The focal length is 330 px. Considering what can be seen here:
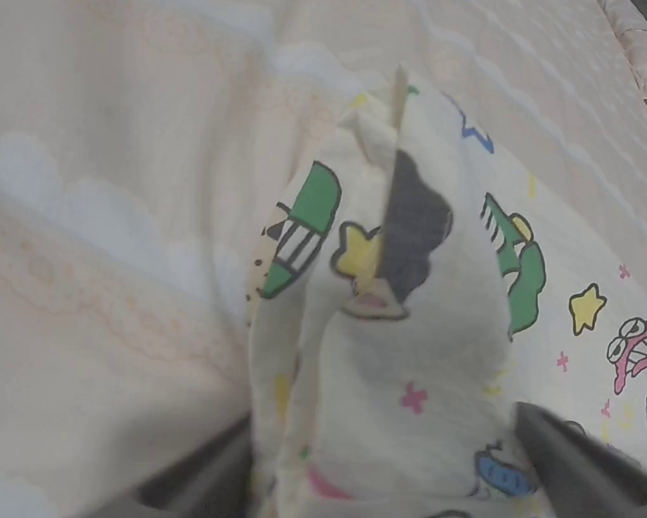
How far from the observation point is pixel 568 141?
6.49 inches

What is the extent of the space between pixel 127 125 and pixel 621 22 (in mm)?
932

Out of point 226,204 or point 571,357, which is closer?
point 226,204

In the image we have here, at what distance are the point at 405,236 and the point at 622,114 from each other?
0.418 m

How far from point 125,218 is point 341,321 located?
53 mm

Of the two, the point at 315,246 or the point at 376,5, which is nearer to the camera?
the point at 315,246

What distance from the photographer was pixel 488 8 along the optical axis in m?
0.177

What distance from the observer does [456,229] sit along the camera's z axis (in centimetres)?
7.6

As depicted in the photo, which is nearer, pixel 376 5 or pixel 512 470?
pixel 512 470

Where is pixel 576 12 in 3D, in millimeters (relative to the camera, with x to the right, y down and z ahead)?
(398, -419, 354)

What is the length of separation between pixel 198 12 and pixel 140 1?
0.019 meters

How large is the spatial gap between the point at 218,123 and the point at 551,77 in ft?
0.798

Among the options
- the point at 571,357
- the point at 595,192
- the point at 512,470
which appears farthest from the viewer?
the point at 595,192

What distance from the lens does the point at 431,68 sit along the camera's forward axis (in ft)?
0.409

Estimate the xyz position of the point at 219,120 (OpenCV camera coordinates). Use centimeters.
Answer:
(-2.9, -3.6, 8.4)

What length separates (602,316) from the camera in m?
0.115

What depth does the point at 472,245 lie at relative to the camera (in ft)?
0.253

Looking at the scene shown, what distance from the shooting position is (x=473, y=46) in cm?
14.7

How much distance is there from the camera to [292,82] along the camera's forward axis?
96mm

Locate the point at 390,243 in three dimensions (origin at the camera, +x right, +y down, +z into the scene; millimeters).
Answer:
(16, -4, 77)

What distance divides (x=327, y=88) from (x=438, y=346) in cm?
8.5

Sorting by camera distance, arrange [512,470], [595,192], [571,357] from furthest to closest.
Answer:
1. [595,192]
2. [571,357]
3. [512,470]

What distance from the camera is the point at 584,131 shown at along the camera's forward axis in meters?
0.185
